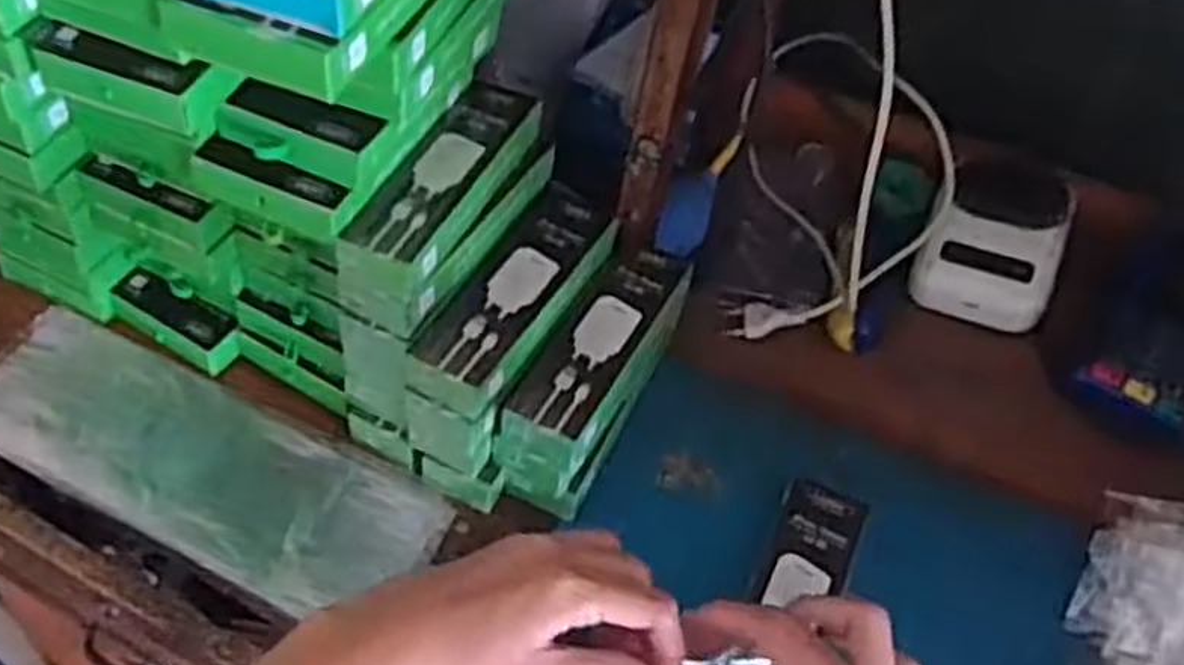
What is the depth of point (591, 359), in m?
0.612
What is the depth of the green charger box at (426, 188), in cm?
60.0
